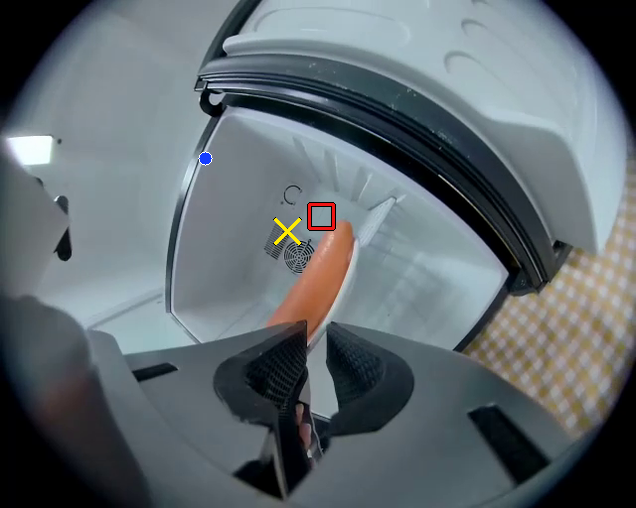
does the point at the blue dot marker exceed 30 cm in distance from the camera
No
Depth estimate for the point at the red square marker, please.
34.5 cm
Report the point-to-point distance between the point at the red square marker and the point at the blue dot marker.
25.3 cm
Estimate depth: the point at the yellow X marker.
36.7 cm
